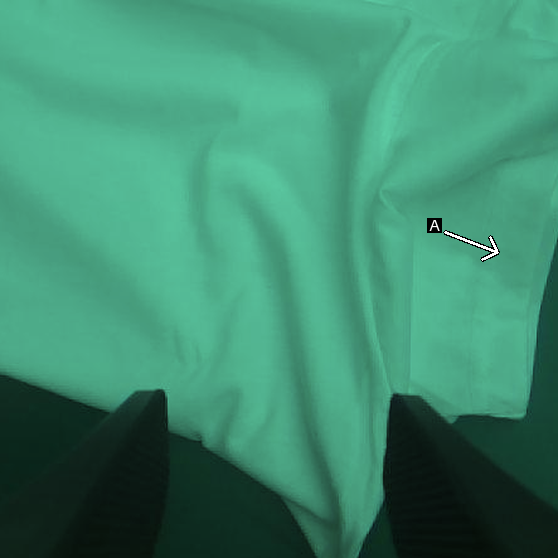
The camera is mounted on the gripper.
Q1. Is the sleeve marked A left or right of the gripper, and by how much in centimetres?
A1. Right: 10 cm.

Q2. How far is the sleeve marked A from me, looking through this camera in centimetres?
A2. About 28 cm.

